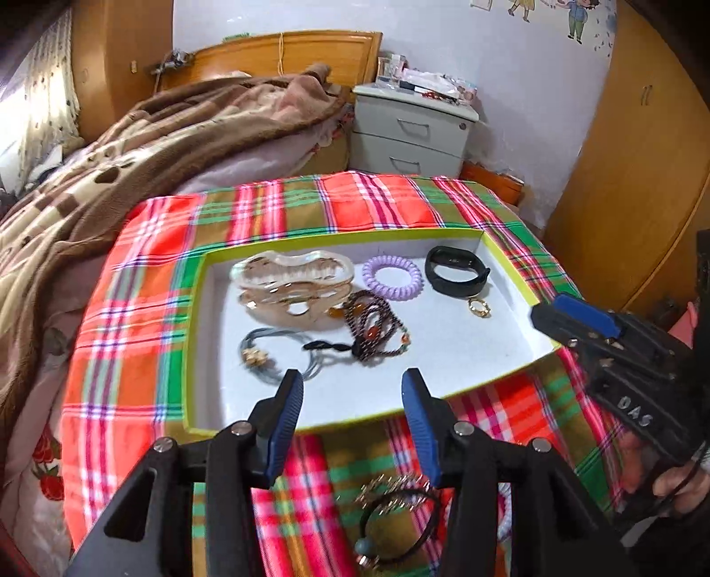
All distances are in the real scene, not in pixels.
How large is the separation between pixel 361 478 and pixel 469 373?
0.360 feet

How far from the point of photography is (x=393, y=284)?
0.24 meters

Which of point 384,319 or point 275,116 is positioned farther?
point 275,116

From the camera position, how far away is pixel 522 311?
221mm

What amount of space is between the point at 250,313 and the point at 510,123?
4.453 ft

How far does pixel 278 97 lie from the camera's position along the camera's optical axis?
2.393 ft

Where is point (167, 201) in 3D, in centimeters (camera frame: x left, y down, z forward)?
(24.7, -14.0, 28.8)

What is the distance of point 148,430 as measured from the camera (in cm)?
13.7

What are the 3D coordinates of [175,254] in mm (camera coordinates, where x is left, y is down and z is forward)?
(187, -53, 243)

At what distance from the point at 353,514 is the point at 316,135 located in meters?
0.79

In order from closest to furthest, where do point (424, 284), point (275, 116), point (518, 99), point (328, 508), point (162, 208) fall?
point (328, 508), point (424, 284), point (162, 208), point (275, 116), point (518, 99)

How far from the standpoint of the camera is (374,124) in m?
0.74

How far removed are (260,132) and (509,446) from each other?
0.65m

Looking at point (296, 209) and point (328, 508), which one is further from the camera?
point (296, 209)

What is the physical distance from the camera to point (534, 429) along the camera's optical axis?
16.5 cm

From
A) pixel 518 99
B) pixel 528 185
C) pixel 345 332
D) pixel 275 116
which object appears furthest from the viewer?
pixel 528 185

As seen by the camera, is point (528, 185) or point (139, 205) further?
point (528, 185)

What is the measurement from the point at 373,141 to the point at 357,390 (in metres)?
0.86

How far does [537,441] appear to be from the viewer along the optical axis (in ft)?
0.21

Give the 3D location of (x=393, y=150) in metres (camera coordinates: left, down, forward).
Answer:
(-0.142, -0.514, 0.796)

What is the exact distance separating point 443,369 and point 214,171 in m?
0.50

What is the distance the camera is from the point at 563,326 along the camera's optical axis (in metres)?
0.12

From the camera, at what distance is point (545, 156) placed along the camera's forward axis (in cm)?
92.1
